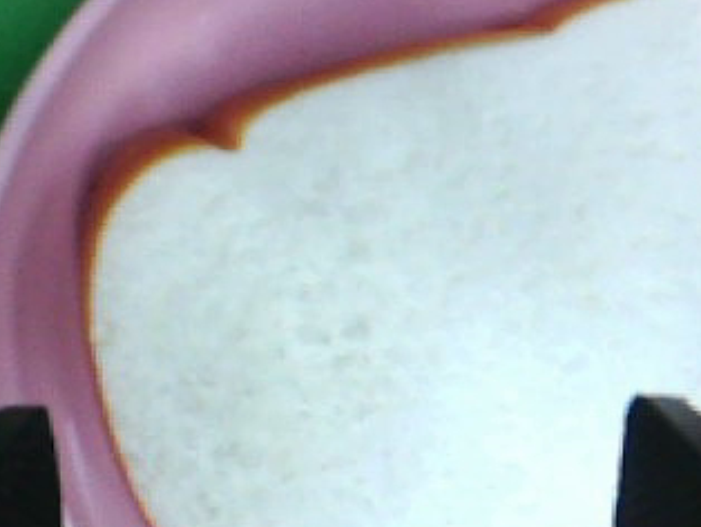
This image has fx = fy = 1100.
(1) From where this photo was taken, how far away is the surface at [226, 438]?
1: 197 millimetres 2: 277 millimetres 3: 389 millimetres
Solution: 1
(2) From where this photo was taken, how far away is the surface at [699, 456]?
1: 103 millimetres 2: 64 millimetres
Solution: 1
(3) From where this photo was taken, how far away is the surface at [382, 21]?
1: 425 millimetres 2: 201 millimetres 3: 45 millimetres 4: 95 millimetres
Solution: 2
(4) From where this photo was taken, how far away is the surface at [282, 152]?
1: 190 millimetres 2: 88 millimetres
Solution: 1
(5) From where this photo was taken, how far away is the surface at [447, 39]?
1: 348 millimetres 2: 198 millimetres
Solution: 2
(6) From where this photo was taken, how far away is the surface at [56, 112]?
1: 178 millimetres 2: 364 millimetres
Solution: 1
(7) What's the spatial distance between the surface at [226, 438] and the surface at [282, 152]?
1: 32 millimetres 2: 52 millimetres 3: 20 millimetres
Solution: 2
